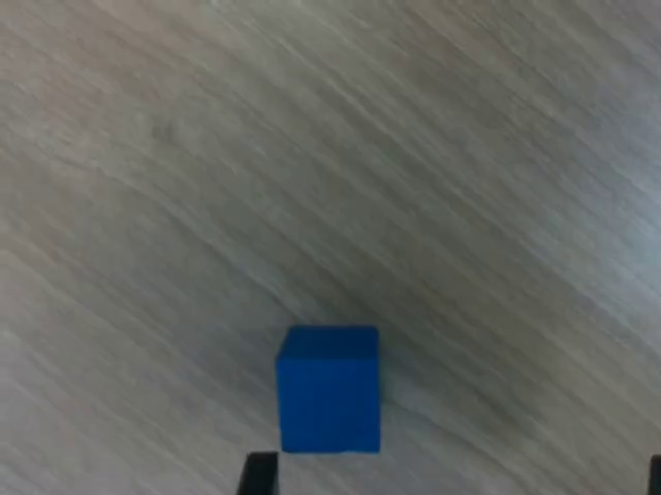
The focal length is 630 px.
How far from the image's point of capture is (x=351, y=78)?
0.16m

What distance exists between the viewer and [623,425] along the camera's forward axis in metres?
0.18

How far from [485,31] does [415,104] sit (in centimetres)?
2.4

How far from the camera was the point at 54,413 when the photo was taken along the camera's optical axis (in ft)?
0.63

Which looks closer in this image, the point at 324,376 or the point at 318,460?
the point at 324,376

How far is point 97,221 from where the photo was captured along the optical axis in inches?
6.96

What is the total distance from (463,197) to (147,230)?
0.286 ft

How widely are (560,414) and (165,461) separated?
117mm

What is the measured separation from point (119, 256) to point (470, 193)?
99 mm

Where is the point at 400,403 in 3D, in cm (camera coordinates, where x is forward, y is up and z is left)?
(18.4, -4.5, -2.1)

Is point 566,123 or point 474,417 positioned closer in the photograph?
point 566,123

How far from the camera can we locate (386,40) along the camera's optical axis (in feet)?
0.53

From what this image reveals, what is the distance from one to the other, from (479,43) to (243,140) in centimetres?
6.5

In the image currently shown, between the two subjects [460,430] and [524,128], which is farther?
[460,430]

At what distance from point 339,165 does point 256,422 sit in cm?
8.0

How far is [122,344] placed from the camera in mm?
185

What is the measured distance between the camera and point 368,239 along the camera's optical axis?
6.81 inches

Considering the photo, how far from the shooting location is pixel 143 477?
195 mm

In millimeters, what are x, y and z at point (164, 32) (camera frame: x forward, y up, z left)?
(164, 56, 42)

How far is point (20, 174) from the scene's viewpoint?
17.5 centimetres

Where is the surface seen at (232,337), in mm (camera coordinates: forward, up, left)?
(182, -26, 28)
